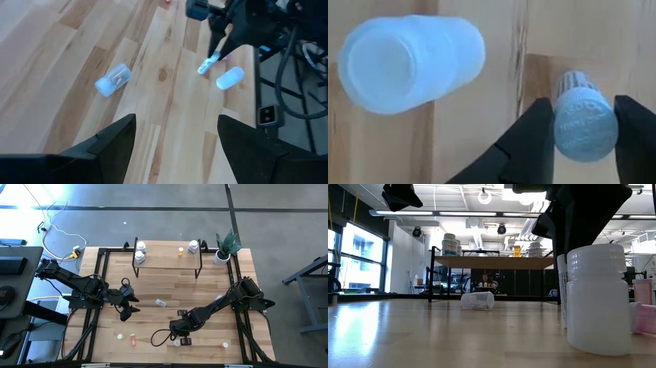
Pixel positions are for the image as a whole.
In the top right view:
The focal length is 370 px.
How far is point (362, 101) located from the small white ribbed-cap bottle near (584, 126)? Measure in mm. They're about 71 mm apart.
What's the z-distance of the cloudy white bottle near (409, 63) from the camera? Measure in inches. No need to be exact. I'd say 5 in.
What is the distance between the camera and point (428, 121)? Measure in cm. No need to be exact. It's roughly 19 cm from the lens.
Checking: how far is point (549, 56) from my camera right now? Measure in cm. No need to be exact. Maybe 17 cm.
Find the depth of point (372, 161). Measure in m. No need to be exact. 0.20 m or so.
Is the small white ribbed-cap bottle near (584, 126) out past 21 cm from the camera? no
